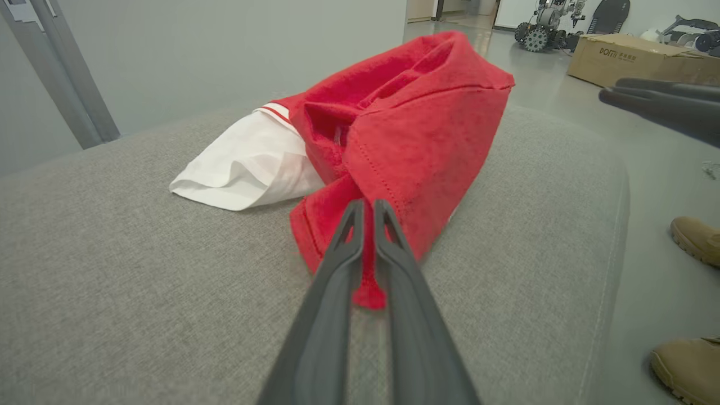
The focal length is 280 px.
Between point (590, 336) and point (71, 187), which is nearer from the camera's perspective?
point (590, 336)

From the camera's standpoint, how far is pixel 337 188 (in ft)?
0.512

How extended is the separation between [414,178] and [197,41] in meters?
0.676

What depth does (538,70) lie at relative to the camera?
6.828 ft

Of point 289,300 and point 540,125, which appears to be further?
point 540,125

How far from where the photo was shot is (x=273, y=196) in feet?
0.669

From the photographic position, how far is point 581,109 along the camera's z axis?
57.17 inches

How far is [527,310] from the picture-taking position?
0.171 metres

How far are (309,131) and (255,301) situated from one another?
0.105 meters

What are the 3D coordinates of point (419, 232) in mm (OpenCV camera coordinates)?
(31, 20, 140)

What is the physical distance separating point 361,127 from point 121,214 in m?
0.190

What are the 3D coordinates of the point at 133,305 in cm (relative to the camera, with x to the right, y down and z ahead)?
(-12.2, 6.1, 14.3)

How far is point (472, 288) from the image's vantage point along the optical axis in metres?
0.174

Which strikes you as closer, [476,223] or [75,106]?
[476,223]

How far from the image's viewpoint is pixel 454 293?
169mm

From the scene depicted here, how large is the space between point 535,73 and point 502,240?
2.351 m

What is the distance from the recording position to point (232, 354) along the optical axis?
5.13 inches
